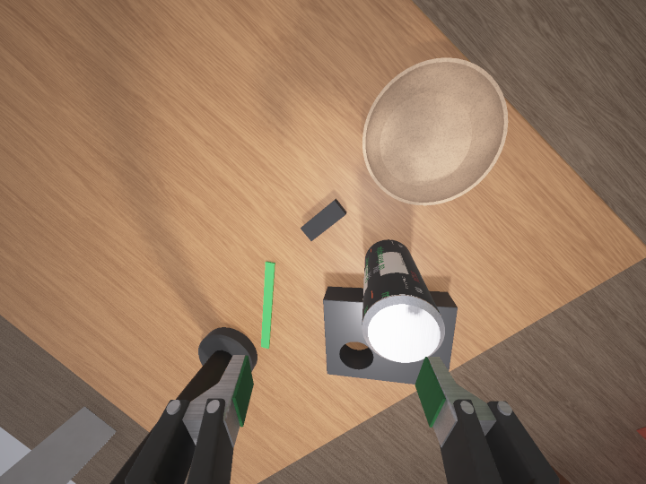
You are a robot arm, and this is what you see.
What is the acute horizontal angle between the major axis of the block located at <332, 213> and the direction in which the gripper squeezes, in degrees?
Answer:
41
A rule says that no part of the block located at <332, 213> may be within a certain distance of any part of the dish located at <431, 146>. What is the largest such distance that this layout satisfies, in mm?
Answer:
46
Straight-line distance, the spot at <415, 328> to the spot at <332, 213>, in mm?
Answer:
148
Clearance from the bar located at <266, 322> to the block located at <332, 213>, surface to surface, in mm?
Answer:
64
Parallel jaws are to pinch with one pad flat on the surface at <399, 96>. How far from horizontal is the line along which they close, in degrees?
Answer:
40
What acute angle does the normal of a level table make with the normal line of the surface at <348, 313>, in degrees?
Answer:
0
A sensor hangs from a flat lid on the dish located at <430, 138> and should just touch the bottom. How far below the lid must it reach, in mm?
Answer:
26
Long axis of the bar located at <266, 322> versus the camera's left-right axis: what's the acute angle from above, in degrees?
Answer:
83
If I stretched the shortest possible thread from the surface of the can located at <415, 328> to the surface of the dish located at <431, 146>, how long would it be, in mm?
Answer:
45
